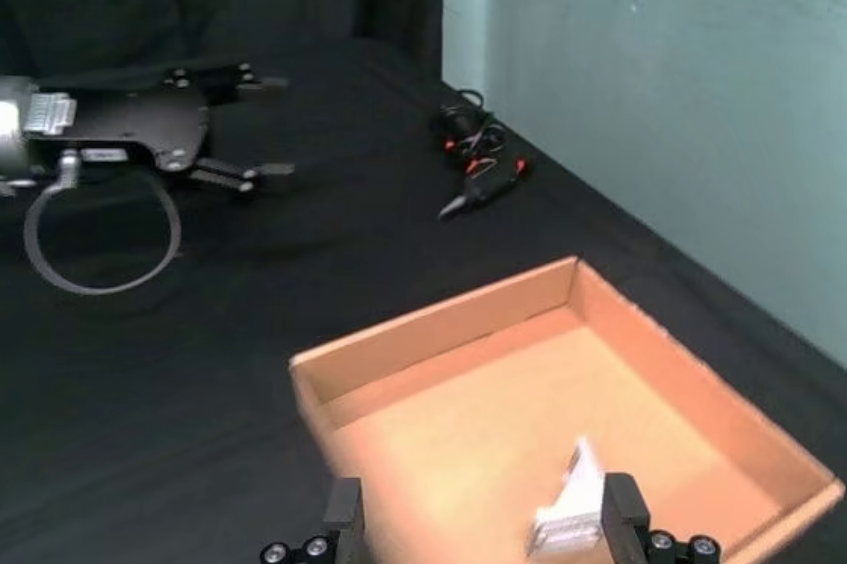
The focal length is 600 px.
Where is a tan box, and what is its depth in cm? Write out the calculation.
Location: (459, 402)
Edges: (370, 539), (713, 373)
Apparent span = √((713 - 370)² + (539 - 373)²) = 381 px
True span ≈ 20.6 cm
Distance = focal length × true span / apparent span = 600 × 20.6 / 381 = 32.4 cm
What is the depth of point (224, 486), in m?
0.303
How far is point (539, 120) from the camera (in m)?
1.019
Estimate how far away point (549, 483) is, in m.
0.317
